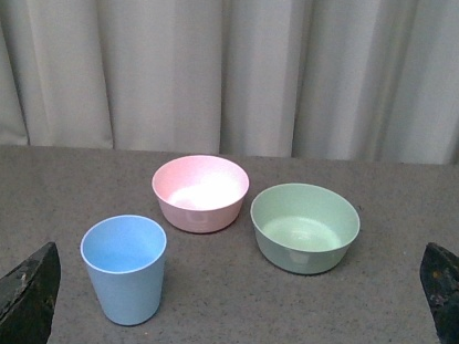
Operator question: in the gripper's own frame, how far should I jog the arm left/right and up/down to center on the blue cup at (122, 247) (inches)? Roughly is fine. 3 inches to the left, 9 inches down
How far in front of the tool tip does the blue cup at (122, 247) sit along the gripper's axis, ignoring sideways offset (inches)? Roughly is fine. approximately 10 inches
